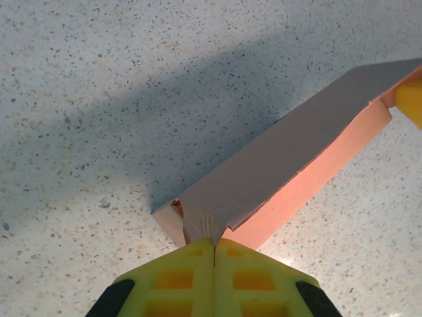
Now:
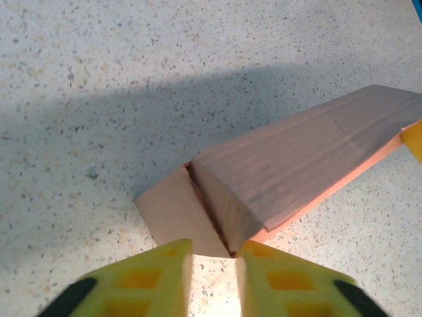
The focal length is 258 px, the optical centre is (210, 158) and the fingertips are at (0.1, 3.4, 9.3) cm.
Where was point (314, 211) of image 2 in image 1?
[321, 192]
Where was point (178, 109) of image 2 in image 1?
[170, 124]
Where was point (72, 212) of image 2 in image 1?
[95, 240]
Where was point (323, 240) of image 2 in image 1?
[332, 217]
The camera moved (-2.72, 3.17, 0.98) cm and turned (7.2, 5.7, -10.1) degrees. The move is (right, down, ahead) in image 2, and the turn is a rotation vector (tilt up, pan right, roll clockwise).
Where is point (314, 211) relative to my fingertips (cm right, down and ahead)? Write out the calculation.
Same point in image 1: (321, 192)
Lens distortion: small
Without the rotation = (321, 192) rotated by (-7.2, -5.7, 10.1) degrees = (284, 241)
Disparity in x = 284 − 314 = -30 px
Pixels from centre = 284 − 210 = 74 px
Depth = (focal length × move right − pixels from centre × move ahead) / disparity = (258 × (-2.72) − 74 × 0.98) / (-30) = (-701.76 − 72.52) / (-30) = -774.28 / (-30) = 25.8 cm
Right of the camera = (x − centre x) × depth / focal length = (314 − 210) × 25.8 / 258 = 10.4 cm
Down from the camera = (y − centre y) × depth / focal length = (211 − 158) × 25.8 / 258 = 5.3 cm
From the fingertips = (right, down, depth) − fingertips = (10.4, 5.3, 25.8) − (0.1, 3.4, 9.3) = (10.3, 1.9, 16.5) cm
Would the fingertips close on that exact spot? no
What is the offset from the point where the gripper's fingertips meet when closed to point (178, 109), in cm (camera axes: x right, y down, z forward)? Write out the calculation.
Same point in image 1: (170, 124)
Lens distortion: small
Without the rotation = (170, 124) rotated by (-7.2, -5.7, 10.1) degrees = (148, 147)
Disparity in y = 147 − 109 = 38 px
Pixels from centre = 147 − 158 = -11 px
Depth = (focal length × move down − pixels from centre × move ahead) / disparity = (258 × 3.17 − (-11) × 0.98) / 38 = (817.86 − (-10.78)) / 38 = 828.64 / 38 = 21.8 cm
Right of the camera = (x − centre x) × depth / focal length = (178 − 210) × 21.8 / 258 = -2.7 cm
Down from the camera = (y − centre y) × depth / focal length = (109 − 158) × 21.8 / 258 = -4.1 cm
From the fingertips = (right, down, depth) − fingertips = (-2.7, -4.1, 21.8) − (0.1, 3.4, 9.3) = (-2.8, -7.5, 12.5) cm
Would the fingertips close on that exact spot? no
